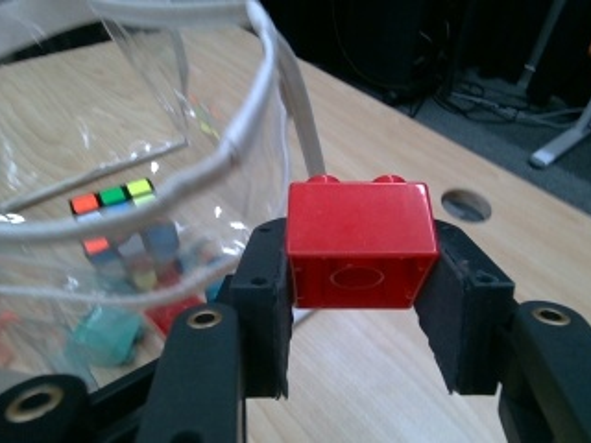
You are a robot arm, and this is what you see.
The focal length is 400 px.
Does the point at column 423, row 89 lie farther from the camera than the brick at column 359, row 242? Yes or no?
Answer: yes
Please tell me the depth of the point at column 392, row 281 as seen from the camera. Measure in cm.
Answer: 9.1 cm
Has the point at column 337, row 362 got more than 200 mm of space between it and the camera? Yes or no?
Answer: yes
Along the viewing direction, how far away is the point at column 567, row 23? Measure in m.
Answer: 1.596 m
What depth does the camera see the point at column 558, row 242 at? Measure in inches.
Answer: 13.8 in
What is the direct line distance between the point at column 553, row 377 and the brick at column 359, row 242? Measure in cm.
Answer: 4.2 cm
